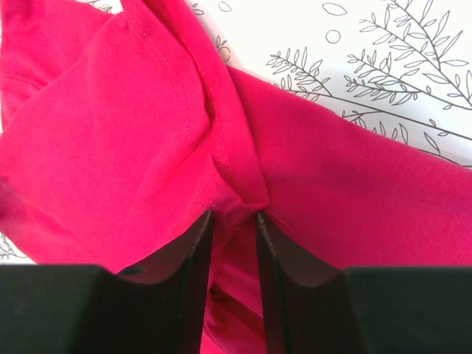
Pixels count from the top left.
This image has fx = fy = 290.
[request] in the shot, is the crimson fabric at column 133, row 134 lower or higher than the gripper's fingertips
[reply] The crimson fabric at column 133, row 134 is higher in the shot.
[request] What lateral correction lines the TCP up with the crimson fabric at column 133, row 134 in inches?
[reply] I'd say 2.3 inches left.
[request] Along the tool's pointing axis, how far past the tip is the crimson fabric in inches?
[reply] Around 1.9 inches to go.
